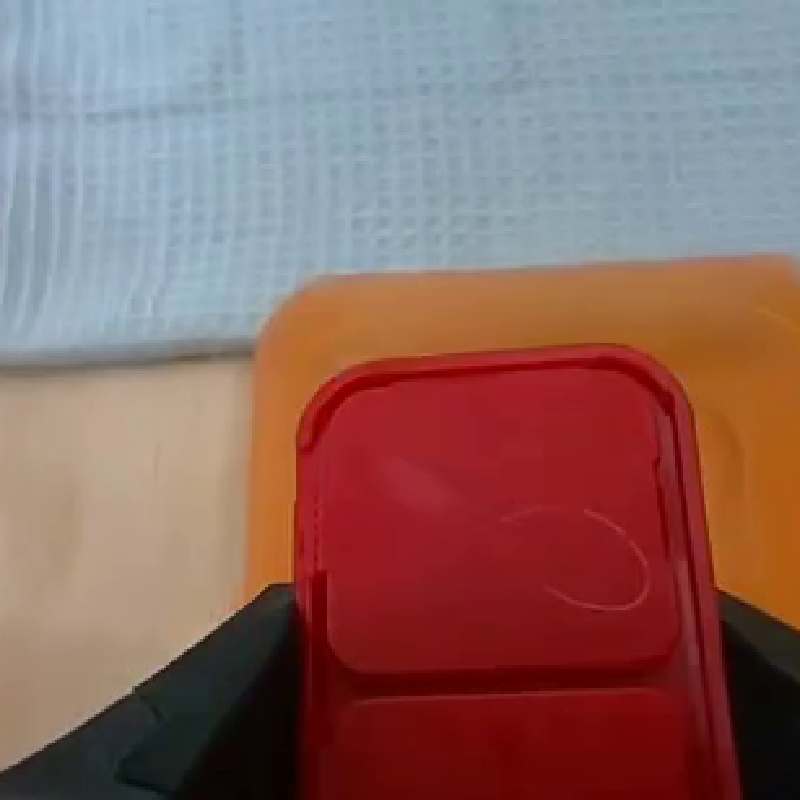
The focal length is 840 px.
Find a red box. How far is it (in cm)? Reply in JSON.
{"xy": [502, 611], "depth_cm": 8.8}
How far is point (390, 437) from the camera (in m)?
0.096
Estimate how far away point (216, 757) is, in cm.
6.8
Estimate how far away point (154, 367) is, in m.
0.265
